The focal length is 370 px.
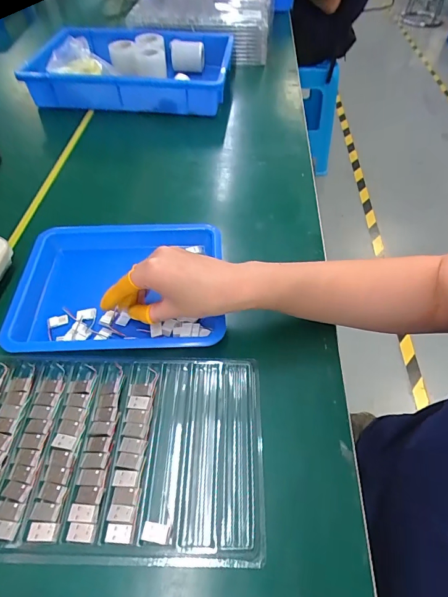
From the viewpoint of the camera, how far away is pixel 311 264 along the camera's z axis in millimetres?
358

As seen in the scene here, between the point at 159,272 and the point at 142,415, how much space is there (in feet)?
0.412

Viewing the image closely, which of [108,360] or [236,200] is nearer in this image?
[108,360]

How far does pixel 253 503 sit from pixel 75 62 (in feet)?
2.537

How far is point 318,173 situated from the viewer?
1837 millimetres

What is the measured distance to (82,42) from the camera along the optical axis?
69.0 centimetres

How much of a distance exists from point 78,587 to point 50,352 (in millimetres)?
187

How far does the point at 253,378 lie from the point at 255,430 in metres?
0.047

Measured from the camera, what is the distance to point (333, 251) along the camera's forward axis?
1709mm

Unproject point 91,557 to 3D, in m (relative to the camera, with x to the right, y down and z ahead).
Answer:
(-0.095, 0.186, 0.267)

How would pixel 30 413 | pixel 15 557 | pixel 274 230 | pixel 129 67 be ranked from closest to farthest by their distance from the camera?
1. pixel 15 557
2. pixel 30 413
3. pixel 274 230
4. pixel 129 67

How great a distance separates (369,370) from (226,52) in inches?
36.90

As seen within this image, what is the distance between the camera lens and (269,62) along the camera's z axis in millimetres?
854

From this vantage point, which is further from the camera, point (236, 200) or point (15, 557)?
point (236, 200)

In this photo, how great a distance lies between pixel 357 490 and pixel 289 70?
83.1cm

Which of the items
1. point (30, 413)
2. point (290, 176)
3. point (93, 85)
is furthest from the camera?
point (93, 85)

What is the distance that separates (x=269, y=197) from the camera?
525mm

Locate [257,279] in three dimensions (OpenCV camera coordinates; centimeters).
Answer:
(3.0, -1.8, 33.6)

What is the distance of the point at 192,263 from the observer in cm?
33.8

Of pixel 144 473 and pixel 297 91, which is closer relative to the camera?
pixel 144 473

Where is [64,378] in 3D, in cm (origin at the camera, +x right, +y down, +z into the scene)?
(-15.0, 7.5, 35.1)

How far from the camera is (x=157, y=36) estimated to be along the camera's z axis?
0.754 meters

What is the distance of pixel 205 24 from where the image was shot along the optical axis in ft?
2.559
